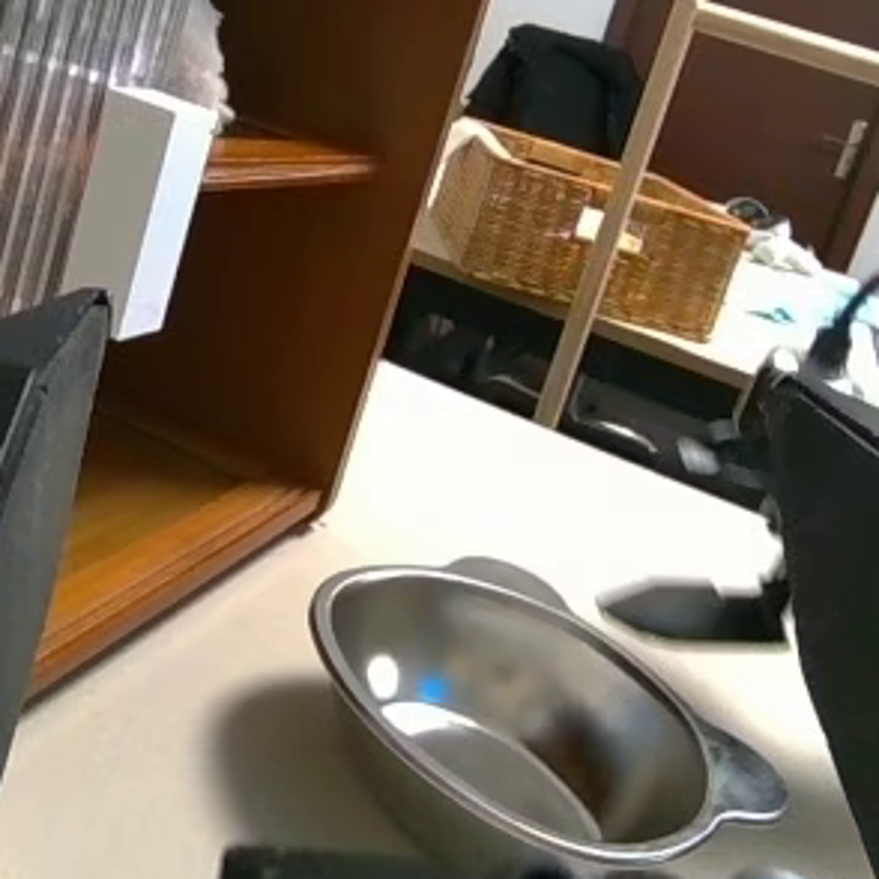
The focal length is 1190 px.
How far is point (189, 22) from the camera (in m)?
0.289
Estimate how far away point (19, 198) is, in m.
0.252
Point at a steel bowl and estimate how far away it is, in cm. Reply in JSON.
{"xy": [509, 736], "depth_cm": 40.4}
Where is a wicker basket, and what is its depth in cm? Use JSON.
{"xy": [509, 210], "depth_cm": 117.3}
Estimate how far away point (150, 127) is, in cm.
26.6
